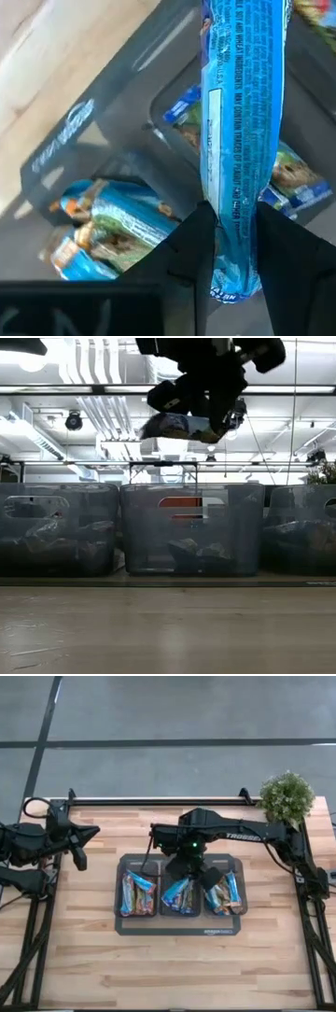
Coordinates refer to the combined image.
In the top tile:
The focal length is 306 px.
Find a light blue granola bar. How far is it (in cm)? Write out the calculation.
Location: (238, 121)
Edges: (200, 151), (276, 151)
Span in pixels = 276 - 200 = 76 px
Actual span ≈ 2.5 cm
Depth = focal length * actual span / span in pixels = 306 * 2.5 / 76 = 10.1 cm
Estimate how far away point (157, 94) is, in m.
0.27
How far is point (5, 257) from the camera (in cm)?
29.6
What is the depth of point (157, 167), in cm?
27.2
